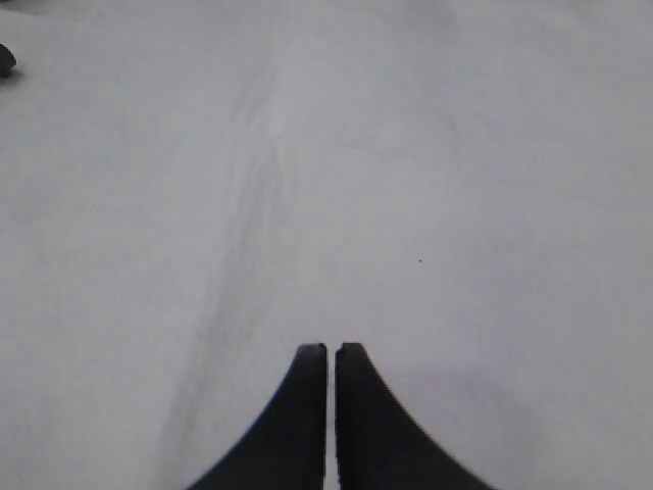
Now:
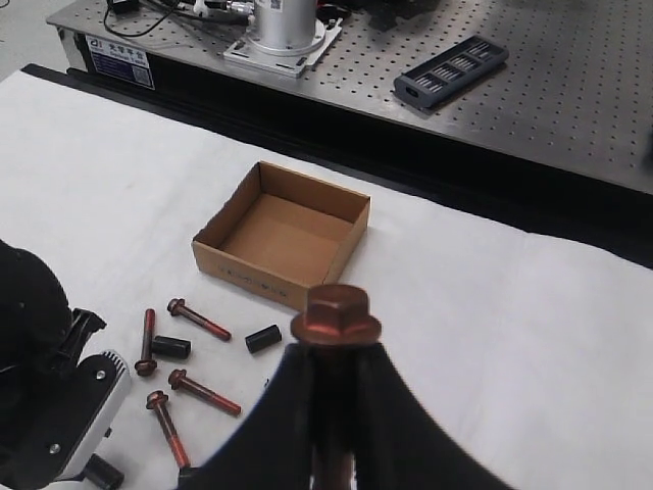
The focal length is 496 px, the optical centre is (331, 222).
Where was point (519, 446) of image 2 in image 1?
[330, 103]
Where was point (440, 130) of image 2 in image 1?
out of view
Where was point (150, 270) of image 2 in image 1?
out of view
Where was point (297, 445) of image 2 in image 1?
on the gripper
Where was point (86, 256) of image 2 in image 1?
out of view
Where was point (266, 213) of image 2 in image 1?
out of view
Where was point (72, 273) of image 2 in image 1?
out of view
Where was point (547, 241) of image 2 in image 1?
out of view
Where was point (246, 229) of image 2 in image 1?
out of view
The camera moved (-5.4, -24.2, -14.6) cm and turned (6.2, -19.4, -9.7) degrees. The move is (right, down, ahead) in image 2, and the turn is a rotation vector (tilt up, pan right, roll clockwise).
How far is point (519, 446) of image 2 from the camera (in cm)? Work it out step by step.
Same point in image 1: (330, 103)
Lens distortion: small
Without the rotation = (330, 103) rotated by (-6.2, 19.4, 9.7) degrees = (519, 169)
Disparity in y = 169 - 446 = -277 px
Pixels from centre = 169 - 222 = -53 px
Depth = (focal length * move down - pixels from centre * move ahead) / disparity = (496 * (-24.2) - (-53) * (-14.6)) / (-277) = (-12003.2 - 773.8) / (-277) = -12777 / (-277) = 46.1 cm
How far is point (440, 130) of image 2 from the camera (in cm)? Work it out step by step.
Same point in image 1: out of view, so can't triangulate
Depth ≈ 66.2 cm
